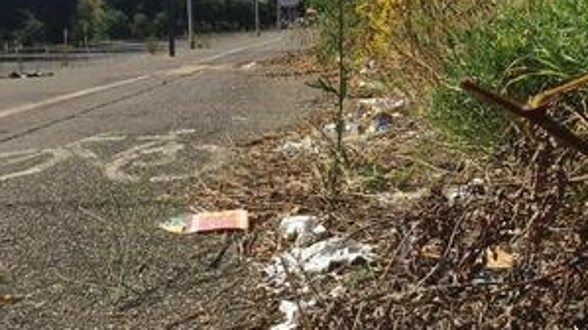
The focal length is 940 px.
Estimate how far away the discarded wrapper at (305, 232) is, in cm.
284.0
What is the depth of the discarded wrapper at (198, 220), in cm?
317.2
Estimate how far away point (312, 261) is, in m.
2.545
